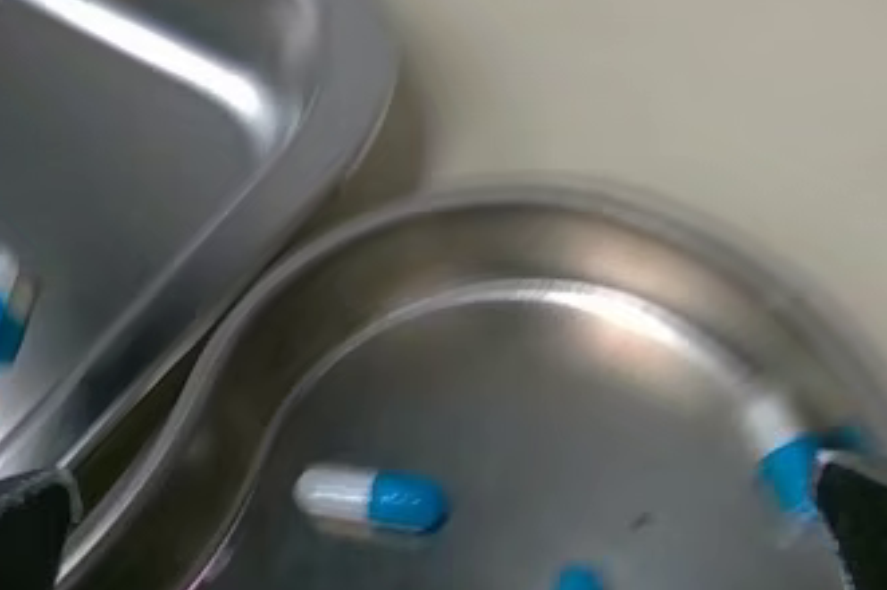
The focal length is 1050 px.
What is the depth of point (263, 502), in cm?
16.4
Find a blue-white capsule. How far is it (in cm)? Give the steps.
Location: (384, 500)
Opposite edges: (296, 490), (448, 507)
Size in the image = sqrt((448 - 296)^2 + (507 - 490)^2) = 153 px
Real size: about 2.4 cm
Distance from the camera = focal length * real size / size in the image = 1050 * 2.4 / 153 = 16.5 cm
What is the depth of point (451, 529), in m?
0.16
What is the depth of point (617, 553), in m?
0.15
